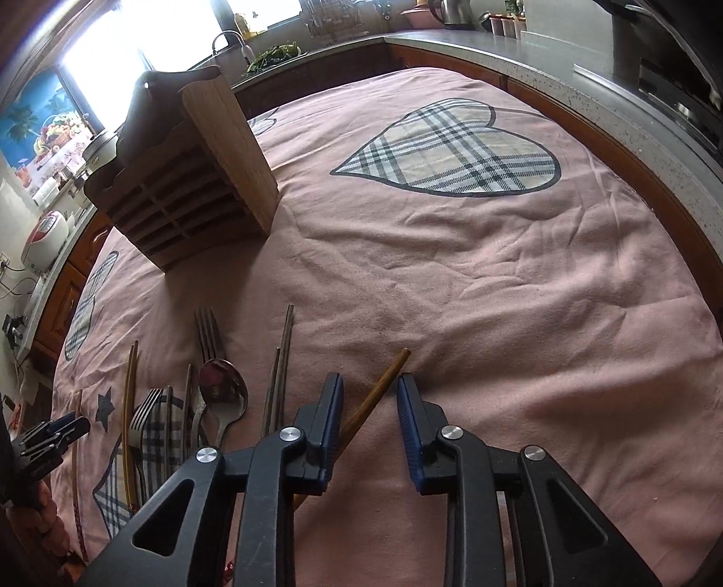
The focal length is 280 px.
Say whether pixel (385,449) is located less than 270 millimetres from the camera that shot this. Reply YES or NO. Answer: YES
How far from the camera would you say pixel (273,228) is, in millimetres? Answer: 213 millimetres
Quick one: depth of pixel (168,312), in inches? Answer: 7.8 inches
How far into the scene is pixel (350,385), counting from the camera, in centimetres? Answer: 12.7 centimetres
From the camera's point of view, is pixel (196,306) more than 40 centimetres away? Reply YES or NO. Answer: NO
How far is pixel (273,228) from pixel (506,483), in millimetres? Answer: 225 millimetres
